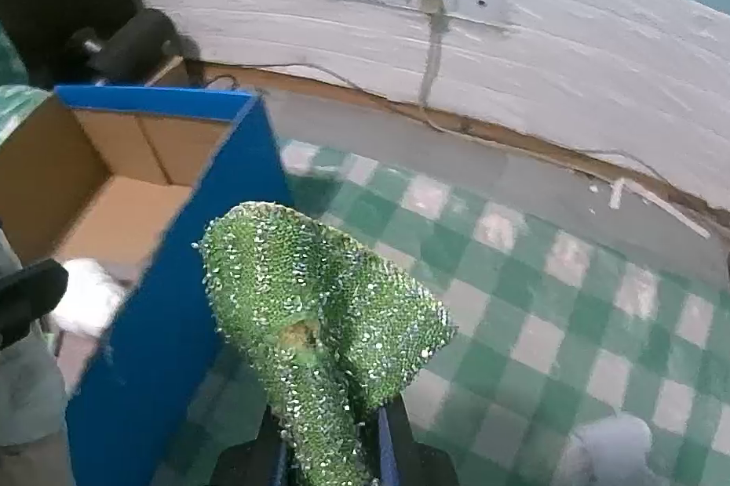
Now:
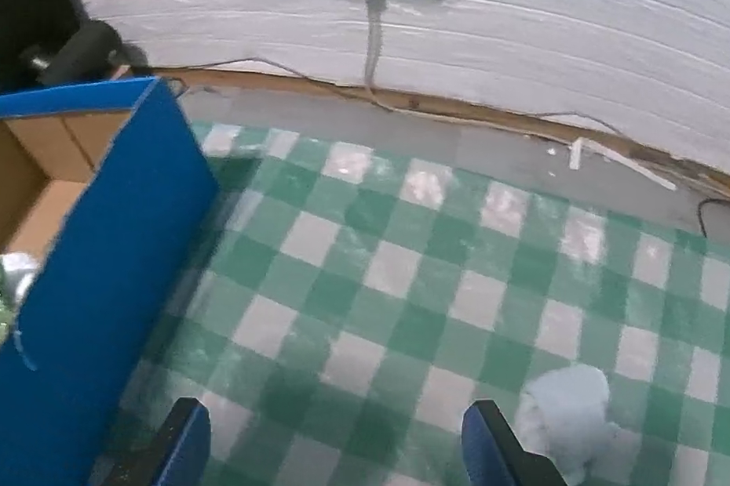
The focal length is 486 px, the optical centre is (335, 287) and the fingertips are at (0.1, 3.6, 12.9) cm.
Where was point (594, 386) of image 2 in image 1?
[639, 436]
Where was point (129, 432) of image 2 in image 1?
[196, 442]
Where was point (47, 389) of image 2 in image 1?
[128, 402]
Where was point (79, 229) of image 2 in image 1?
[174, 244]
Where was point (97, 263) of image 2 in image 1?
[185, 278]
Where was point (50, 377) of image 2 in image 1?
[133, 390]
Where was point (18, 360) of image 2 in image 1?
[108, 375]
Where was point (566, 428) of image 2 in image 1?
[610, 472]
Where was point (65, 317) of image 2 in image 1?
[151, 331]
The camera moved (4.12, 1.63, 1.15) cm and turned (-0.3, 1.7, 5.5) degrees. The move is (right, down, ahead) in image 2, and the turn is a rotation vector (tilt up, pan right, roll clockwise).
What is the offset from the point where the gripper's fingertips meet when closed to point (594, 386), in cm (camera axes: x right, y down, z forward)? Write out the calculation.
In image 1: (639, 436)
Lens distortion: too large to triangulate
Estimated depth ≈ 23.3 cm
Right of the camera ≈ 14.1 cm
Down from the camera ≈ 5.4 cm
From the fingertips = (right, down, depth) − fingertips = (14.1, 5.4, 23.3) − (0.1, 3.6, 12.9) = (14.0, 1.8, 10.4) cm
Between the fingers? no
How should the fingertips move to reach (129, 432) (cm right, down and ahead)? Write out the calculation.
In image 1: (196, 442)
Lens distortion: too large to triangulate
Estimated depth ≈ 27.4 cm
Right of the camera ≈ -12.8 cm
Down from the camera ≈ 9.0 cm
From the fingertips = (right, down, depth) − fingertips = (-12.8, 9.0, 27.4) − (0.1, 3.6, 12.9) = (-12.9, 5.4, 14.5) cm
Between the fingers? no
